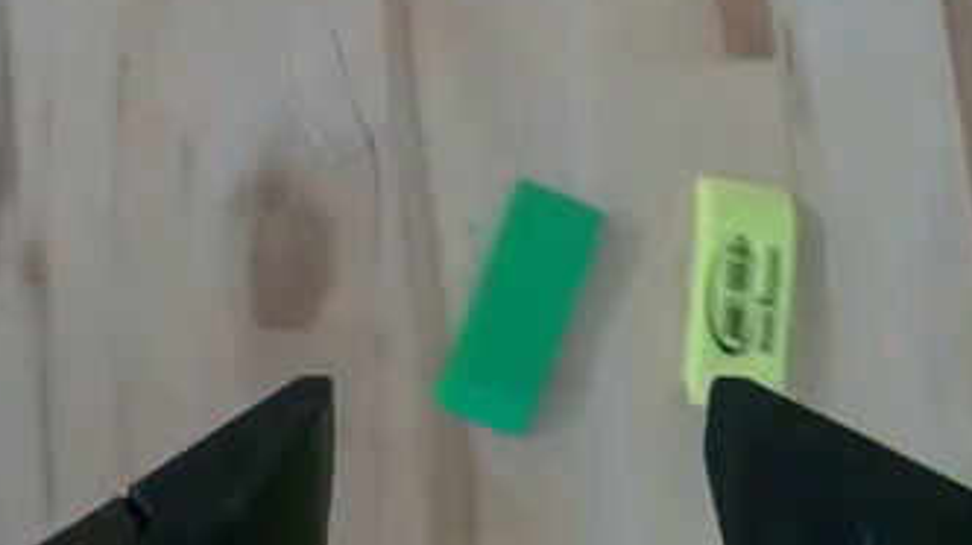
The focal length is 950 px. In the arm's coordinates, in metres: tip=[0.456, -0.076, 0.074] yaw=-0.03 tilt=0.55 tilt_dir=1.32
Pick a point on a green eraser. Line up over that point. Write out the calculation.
Green eraser: at (493, 379)
Going straight down, the gripper lands at: (449, 430)
Gap right in the image: about 0.009 m
Gap up in the image: about 0.010 m
Image right, in the arm's axes = (cos(yaw), sin(yaw)) = (cos(-0.03), sin(-0.03)) = (1.000, -0.030)
Image up, in the arm's axes = (-sin(yaw), cos(yaw)) = (0.030, 1.000)
Move = gap right * image right + gap up * image up = 0.009 * (1.000, -0.030) + 0.010 * (0.030, 1.000) = (0.009, 0.010) m
Goal = tip + move = (0.456, -0.076) + (0.009, 0.010) = (0.465, -0.066) m
Length of the move = sqrt(0.009^2 + 0.010^2) = 0.013 m
Lined up already (within 0.02 m)? 0.013 < 0.02, so yes
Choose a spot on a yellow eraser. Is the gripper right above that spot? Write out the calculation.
Yellow eraser: at (742, 297)
Going straight down, the gripper lands at: (449, 430)
Gap right in the image: about 0.062 m
Gap up in the image: about 0.028 m
Image right, in the arm's axes = (cos(yaw), sin(yaw)) = (cos(-0.03), sin(-0.03)) = (1.000, -0.030)
Image up, in the arm's axes = (-sin(yaw), cos(yaw)) = (0.030, 1.000)
Move = gap right * image right + gap up * image up = 0.062 * (1.000, -0.030) + 0.028 * (0.030, 1.000) = (0.063, 0.026) m
Goal = tip + move = (0.456, -0.076) + (0.063, 0.026) = (0.519, -0.050) m
Length of the move = sqrt(0.063^2 + 0.026^2) = 0.068 m
Lined up (within 0.02 m)? 0.068 >= 0.02, so no
